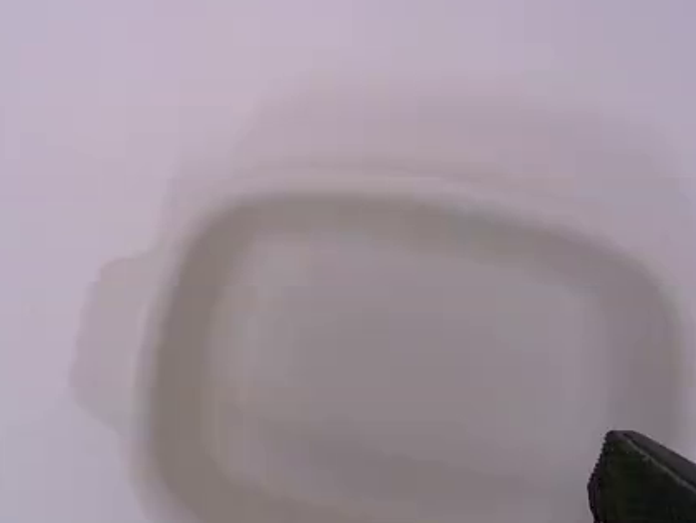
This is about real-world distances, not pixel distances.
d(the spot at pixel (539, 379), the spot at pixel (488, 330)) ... 0.027 meters
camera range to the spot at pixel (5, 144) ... 0.275 meters
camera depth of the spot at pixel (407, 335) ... 0.268 meters
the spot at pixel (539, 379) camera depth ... 0.266 meters
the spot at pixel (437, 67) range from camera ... 0.282 meters
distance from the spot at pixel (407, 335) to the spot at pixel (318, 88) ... 0.112 meters
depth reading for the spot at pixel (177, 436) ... 0.243 meters
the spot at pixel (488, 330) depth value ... 0.268 meters
